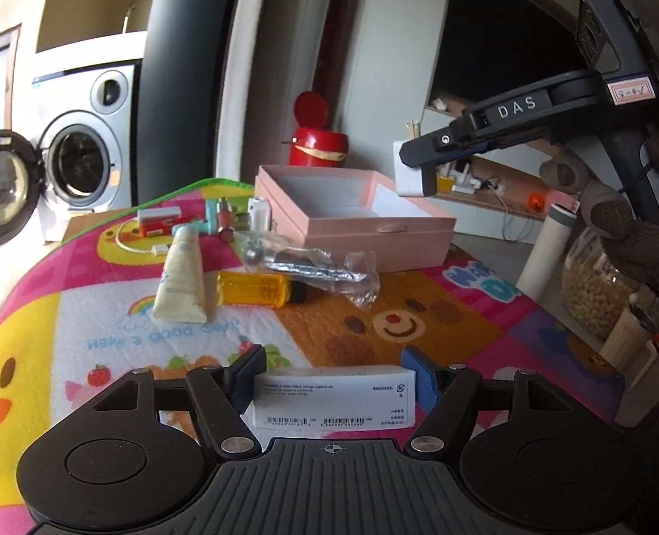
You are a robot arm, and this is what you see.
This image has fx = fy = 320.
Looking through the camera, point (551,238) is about 537 mm away.
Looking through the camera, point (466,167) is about 2166 mm away.
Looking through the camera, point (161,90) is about 989 mm away.
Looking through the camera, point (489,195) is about 2237 mm away.
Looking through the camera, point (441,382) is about 102 mm away.
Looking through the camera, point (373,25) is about 1342 mm away.
